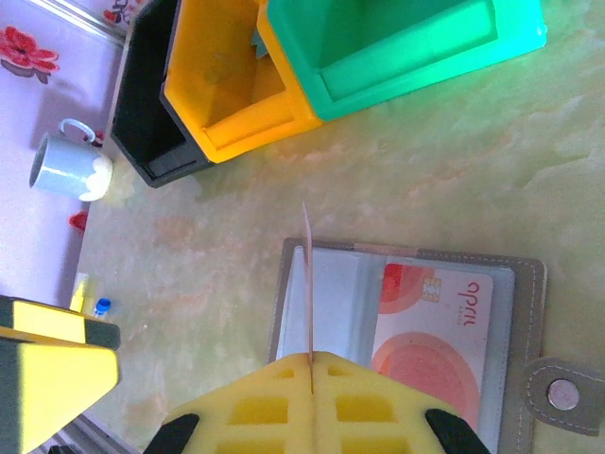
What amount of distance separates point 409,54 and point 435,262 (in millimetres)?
103

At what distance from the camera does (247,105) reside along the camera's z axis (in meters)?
0.33

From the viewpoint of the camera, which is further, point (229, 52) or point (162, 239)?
point (162, 239)

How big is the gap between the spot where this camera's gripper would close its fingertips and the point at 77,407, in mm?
99

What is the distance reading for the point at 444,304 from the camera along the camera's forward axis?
17.2 centimetres

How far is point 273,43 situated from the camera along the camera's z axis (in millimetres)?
210

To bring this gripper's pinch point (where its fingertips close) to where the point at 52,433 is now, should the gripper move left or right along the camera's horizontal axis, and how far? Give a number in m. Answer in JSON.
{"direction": "left", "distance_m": 0.088}

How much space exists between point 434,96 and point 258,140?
0.406 feet

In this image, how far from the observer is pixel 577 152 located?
15.6 cm

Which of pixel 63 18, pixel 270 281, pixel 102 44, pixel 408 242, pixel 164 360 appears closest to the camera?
pixel 408 242

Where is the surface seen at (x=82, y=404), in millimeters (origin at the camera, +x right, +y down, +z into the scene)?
(-83, 66, 135)

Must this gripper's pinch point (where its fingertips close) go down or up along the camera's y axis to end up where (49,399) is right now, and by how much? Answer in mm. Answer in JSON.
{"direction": "down", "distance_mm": 22}

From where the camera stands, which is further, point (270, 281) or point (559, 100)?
point (270, 281)

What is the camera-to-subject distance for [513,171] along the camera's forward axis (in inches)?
6.79

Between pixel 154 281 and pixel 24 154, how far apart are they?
474mm

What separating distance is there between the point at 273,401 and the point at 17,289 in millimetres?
762

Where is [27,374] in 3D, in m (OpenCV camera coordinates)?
(-0.091, 0.048, 0.119)

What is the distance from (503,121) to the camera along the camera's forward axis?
0.18m

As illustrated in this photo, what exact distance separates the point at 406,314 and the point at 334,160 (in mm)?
118

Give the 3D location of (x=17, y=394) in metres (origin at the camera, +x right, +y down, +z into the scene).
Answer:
(-0.093, 0.054, 0.118)

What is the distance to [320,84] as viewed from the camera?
21.1 cm

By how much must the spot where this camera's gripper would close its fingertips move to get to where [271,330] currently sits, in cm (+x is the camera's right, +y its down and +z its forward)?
(-2.5, 3.7, 16.9)

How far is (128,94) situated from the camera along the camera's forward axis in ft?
1.24

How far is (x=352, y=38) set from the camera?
0.786 feet

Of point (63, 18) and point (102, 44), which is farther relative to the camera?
point (102, 44)

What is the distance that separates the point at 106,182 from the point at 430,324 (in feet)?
1.86

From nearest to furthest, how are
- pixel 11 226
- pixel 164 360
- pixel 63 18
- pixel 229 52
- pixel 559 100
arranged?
pixel 559 100 < pixel 229 52 < pixel 164 360 < pixel 11 226 < pixel 63 18
